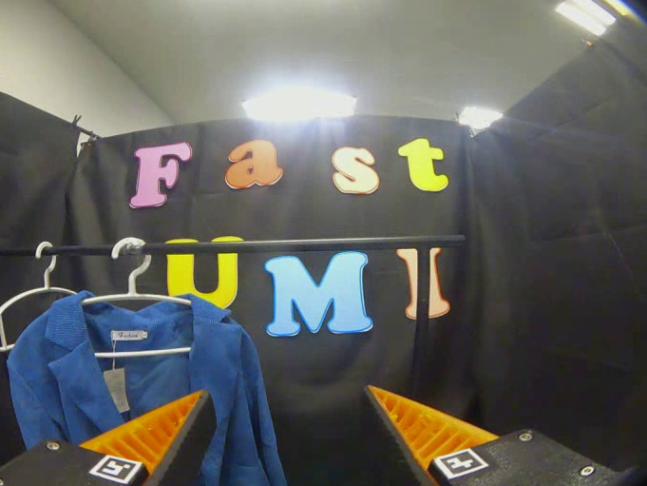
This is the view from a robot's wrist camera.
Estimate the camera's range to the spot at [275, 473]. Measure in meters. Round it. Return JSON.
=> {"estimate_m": 0.44}
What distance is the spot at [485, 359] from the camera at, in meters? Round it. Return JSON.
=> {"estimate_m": 0.91}
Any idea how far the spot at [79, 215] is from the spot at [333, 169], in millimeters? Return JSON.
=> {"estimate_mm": 1131}
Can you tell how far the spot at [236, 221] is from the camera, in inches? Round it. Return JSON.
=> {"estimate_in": 46}
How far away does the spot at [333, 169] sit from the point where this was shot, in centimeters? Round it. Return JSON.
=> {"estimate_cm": 122}
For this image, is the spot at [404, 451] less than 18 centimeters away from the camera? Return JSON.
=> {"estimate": true}
